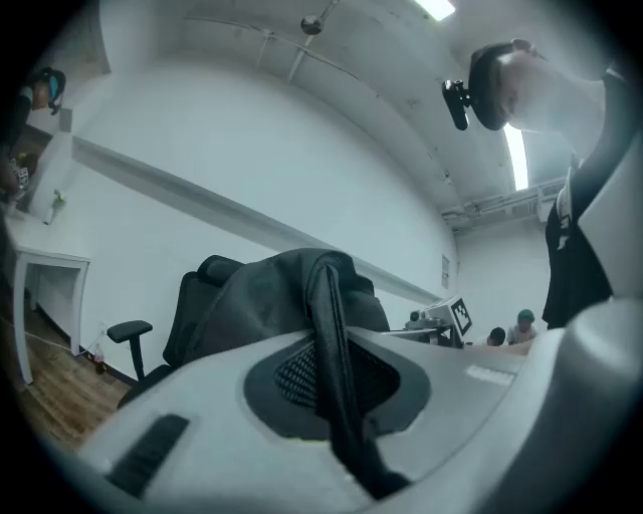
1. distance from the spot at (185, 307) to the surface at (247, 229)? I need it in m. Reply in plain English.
Taking depth into account, the spot at (185, 307) and the surface at (247, 229) are 0.657 meters apart.
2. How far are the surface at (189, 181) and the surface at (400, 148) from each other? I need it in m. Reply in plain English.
The distance from the surface at (189, 181) to the surface at (400, 148) is 2.238 meters.
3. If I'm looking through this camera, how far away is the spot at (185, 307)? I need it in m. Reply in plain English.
In this image, the depth of the spot at (185, 307) is roughly 0.690 meters.
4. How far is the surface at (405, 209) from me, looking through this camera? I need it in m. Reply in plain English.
Seen from the camera, the surface at (405, 209) lies at a depth of 1.692 meters.
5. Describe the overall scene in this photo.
This is a wide, fisheye view of a white-walled indoor room with bright ceiling lights and a wooden floor on the left. A black bag with a strap is in the middle near a black office chair, and a white table stands to the left. A person in dark clothing leans in at the right, with other people farther back.
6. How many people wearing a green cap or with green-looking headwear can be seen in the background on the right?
One
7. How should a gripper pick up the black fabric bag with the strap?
Grasp the strap firmly and lift slowly so the soft bag doesn't snag or swing.
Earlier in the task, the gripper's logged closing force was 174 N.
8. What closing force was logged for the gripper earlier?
174 N
